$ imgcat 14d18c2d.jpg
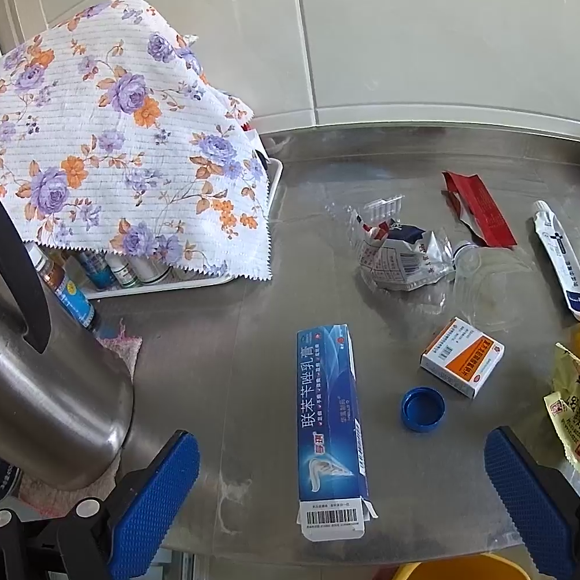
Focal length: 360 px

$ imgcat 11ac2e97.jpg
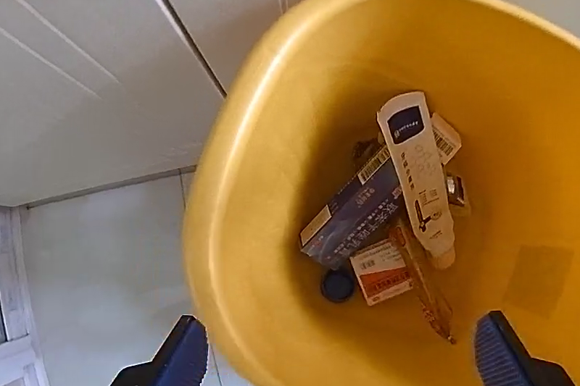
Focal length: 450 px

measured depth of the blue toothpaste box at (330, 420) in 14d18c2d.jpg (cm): 23.0
